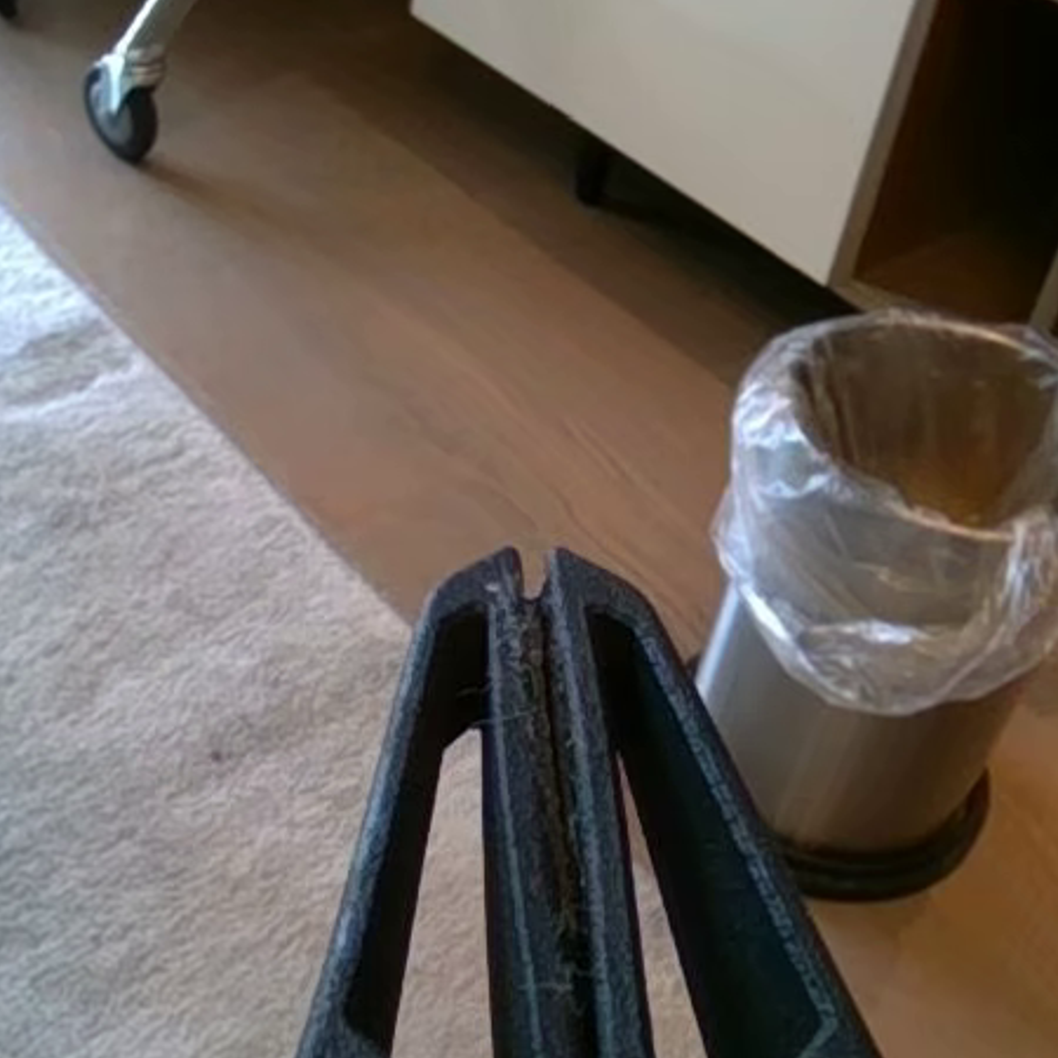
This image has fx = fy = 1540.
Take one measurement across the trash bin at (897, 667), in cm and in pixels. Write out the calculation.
Physical size ≈ 37.0 cm
Endpoints: (857, 900), (958, 320)
Size in the image = √((958 − 857)² + (900 − 320)²) = 589 px
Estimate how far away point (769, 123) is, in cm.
129.0
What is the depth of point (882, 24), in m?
1.153
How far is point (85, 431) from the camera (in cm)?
128.5
